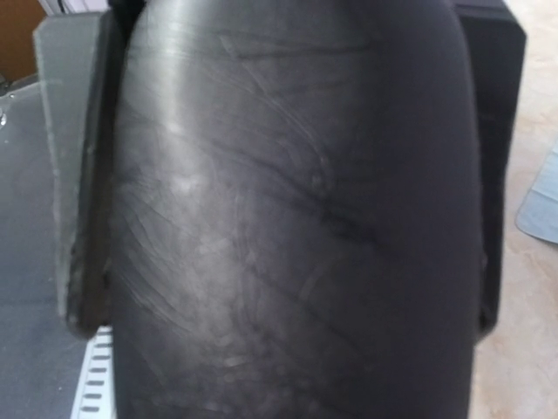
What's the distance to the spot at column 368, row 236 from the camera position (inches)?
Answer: 2.3 in, roughly.
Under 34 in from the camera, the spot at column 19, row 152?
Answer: yes
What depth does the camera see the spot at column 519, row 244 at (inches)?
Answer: About 12.0 in from the camera.
